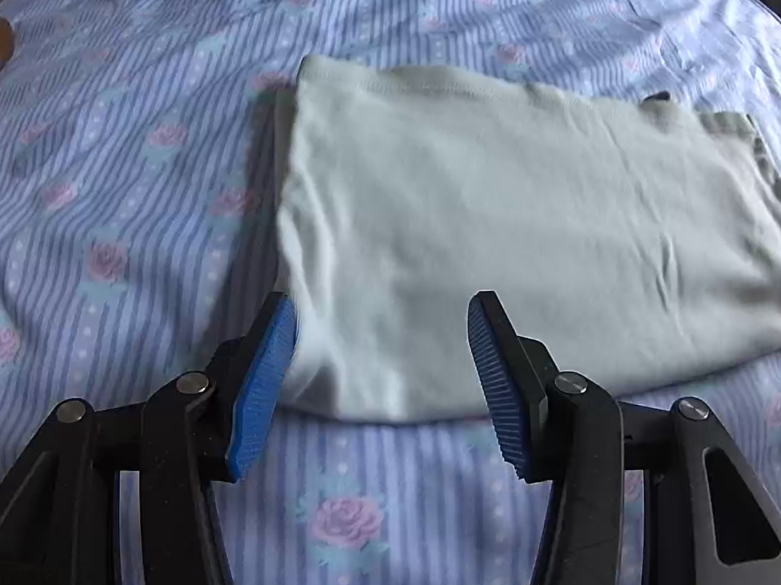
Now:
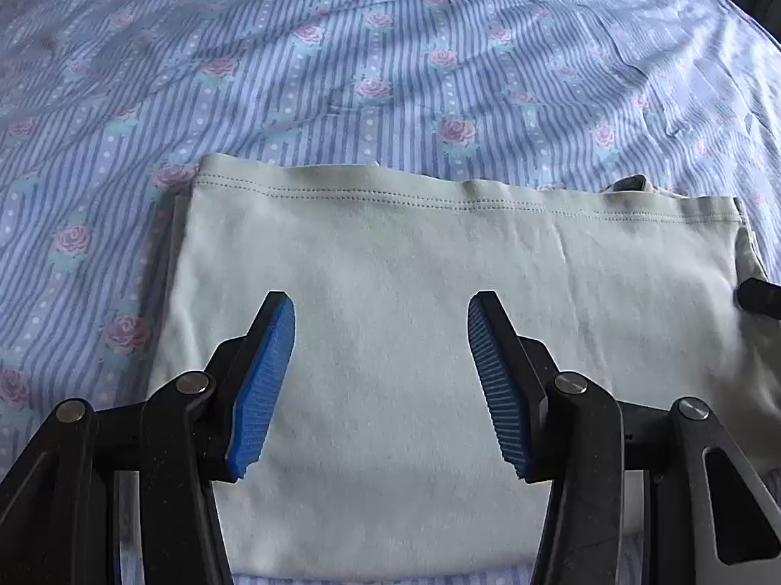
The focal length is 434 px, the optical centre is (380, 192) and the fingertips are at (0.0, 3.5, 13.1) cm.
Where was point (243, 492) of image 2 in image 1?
[369, 324]
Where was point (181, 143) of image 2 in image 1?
[271, 57]
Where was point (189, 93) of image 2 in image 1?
[274, 19]
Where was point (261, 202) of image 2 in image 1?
[360, 92]
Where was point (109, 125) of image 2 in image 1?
[199, 43]
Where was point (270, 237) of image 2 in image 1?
[373, 115]
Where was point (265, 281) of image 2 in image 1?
[375, 146]
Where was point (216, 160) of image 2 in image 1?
[317, 60]
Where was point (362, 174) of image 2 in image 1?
[444, 73]
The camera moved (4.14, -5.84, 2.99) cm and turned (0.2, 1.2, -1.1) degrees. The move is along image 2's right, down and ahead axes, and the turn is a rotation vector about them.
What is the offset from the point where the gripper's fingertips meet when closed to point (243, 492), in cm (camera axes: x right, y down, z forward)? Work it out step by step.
In image 1: (369, 324)
Lens distortion: too large to triangulate
Depth ~ 12.4 cm
Right of the camera ~ -5.0 cm
Down from the camera ~ 10.9 cm
Offset = (right, down, depth) - fingertips = (-5.0, 10.9, 12.4) - (0.0, 3.5, 13.1) = (-5.0, 7.4, -0.7) cm
Between the fingers? no
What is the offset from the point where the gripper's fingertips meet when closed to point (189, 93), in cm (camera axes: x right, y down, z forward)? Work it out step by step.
In image 1: (274, 19)
Lens distortion: too large to triangulate
Depth ~ 24.4 cm
Right of the camera ~ -11.7 cm
Down from the camera ~ -6.1 cm
Offset = (right, down, depth) - fingertips = (-11.7, -6.1, 24.4) - (0.0, 3.5, 13.1) = (-11.7, -9.6, 11.3) cm
Between the fingers? no
